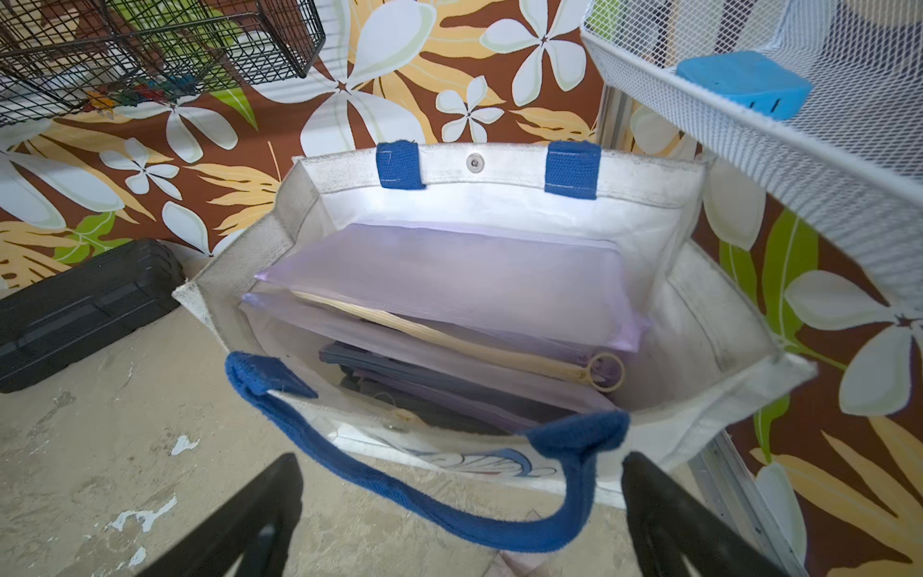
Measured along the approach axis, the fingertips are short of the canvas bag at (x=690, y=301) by 8.1 centimetres.
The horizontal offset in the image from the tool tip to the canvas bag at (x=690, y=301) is 11.5 centimetres to the right.
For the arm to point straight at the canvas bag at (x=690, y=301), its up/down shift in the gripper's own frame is 0.9 centimetres up.
